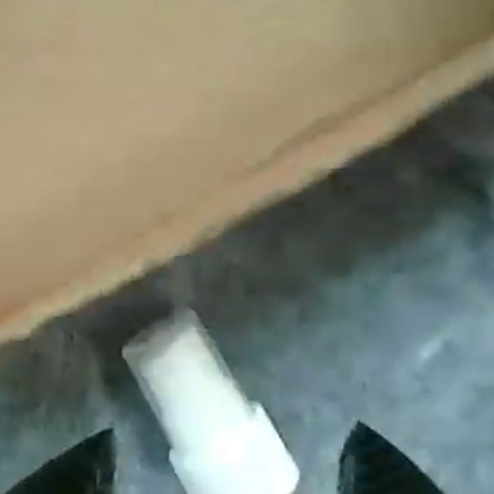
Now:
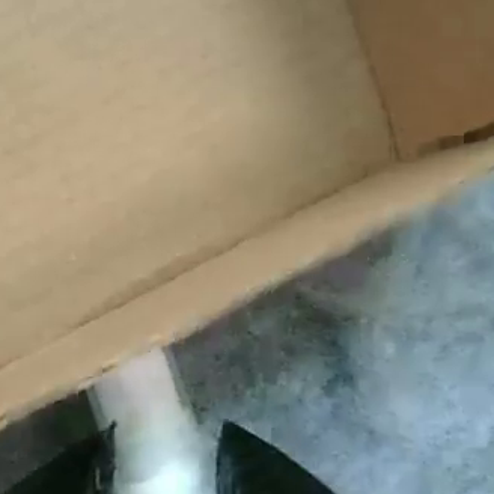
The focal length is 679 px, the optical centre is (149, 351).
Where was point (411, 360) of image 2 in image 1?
out of view
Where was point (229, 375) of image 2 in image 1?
[375, 227]
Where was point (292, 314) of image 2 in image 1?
[438, 163]
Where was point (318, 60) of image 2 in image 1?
out of view
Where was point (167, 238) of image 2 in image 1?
[317, 90]
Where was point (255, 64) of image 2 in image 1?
out of view
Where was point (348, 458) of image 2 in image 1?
[491, 306]
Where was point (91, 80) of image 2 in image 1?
out of view
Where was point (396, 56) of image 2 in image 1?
out of view
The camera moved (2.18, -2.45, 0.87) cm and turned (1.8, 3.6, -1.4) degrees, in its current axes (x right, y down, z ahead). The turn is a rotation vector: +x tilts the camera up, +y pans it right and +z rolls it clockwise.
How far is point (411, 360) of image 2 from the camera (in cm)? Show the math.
Same point in image 1: out of view, so can't triangulate
Depth by eye ≈ 13.2 cm
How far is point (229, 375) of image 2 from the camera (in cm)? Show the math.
Same point in image 1: (375, 227)
Lens distortion: small
With the camera's turn undone = (375, 227) rotated by (-1.8, -3.6, 1.4) degrees = (330, 256)
Shift in y = 256 − 375 = -119 px
Pixels from centre = 256 − 351 = -95 px
Depth = (focal length × move down − pixels from centre × move ahead) / shift = (679 × (-2.45) − (-95) × 0.87) / (-119) = (-1663.55 − (-82.65)) / (-119) = -1580.9 / (-119) = 13.3 cm
